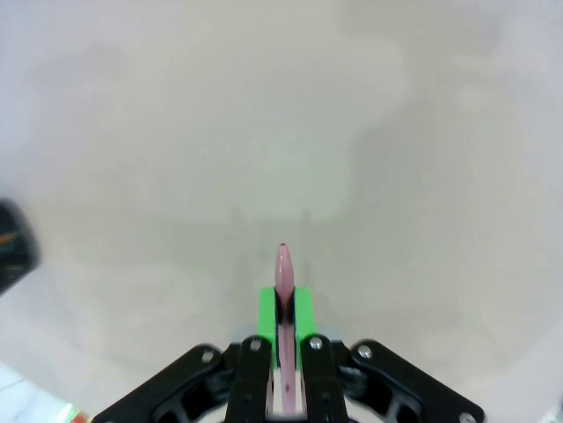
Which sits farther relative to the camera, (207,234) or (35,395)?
(35,395)

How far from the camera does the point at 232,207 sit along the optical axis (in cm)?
18.2

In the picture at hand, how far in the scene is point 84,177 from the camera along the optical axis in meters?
0.19

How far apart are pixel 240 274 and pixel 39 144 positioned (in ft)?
0.61

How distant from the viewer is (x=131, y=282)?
0.23 meters

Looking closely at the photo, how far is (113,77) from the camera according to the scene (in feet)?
0.52

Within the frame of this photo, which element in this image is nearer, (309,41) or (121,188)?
(309,41)

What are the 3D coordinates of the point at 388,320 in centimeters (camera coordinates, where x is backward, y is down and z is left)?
(-19.5, 6.3, -6.9)

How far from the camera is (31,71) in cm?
16.4

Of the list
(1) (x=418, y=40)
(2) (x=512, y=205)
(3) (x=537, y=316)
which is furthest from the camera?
(3) (x=537, y=316)

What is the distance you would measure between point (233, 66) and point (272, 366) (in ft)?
0.45

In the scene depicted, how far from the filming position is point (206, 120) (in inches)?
6.35

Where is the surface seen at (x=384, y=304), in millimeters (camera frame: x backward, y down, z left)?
(-190, 51, -65)

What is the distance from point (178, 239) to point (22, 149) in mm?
163

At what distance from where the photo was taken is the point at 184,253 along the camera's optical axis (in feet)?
0.67

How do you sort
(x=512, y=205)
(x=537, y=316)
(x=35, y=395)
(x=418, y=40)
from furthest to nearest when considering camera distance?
(x=35, y=395), (x=537, y=316), (x=512, y=205), (x=418, y=40)

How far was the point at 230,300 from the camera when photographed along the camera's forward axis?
0.699ft

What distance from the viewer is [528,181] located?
0.455 ft

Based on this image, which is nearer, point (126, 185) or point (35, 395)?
point (126, 185)

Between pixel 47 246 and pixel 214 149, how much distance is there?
0.655 feet

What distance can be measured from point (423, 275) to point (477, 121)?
0.306 feet

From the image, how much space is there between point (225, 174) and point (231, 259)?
0.06 metres

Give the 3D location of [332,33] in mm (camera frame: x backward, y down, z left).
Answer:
(-130, -89, -24)
